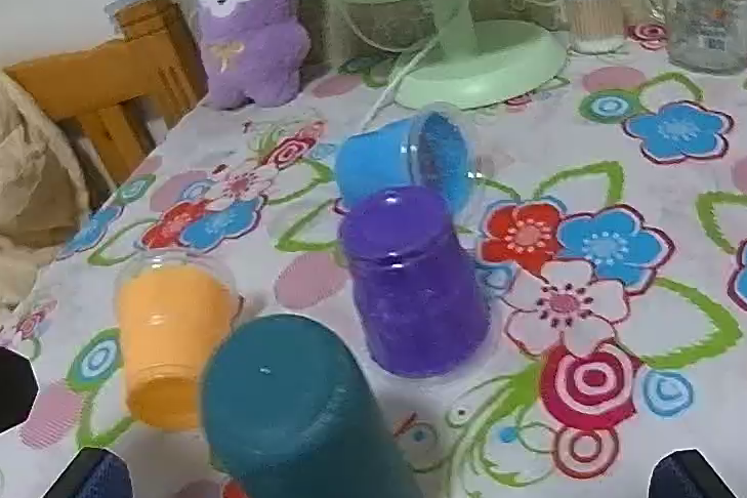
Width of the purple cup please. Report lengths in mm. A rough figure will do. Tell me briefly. Roughly 57 mm.
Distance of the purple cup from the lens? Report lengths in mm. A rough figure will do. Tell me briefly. It's about 286 mm away.
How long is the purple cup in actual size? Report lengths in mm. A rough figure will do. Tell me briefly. I make the purple cup about 93 mm.
